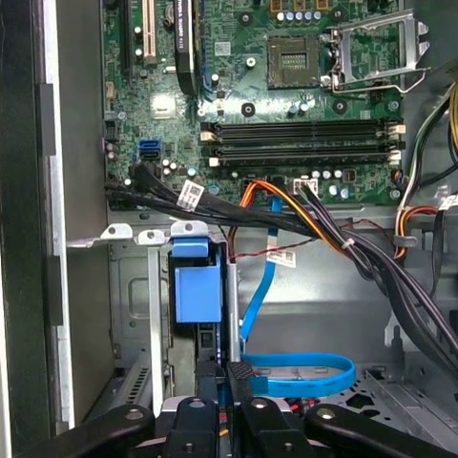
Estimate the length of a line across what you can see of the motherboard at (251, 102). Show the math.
Real size ≈ 24.6 cm
Opposite edges: (105, 102), (401, 102)
Size in the image = 401 − 105 = 296 px
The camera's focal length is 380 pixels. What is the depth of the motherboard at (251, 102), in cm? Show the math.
Depth = focal length × real size / size in the image = 380 × 24.6 / 296 = 31.6 cm
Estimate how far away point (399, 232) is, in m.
0.298
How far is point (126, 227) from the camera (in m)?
0.178
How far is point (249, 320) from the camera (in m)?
0.264
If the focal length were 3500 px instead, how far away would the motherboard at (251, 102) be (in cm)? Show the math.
Depth = focal length × real size / size in the image = 3500 × 24.6 / 296 = 290.9 cm
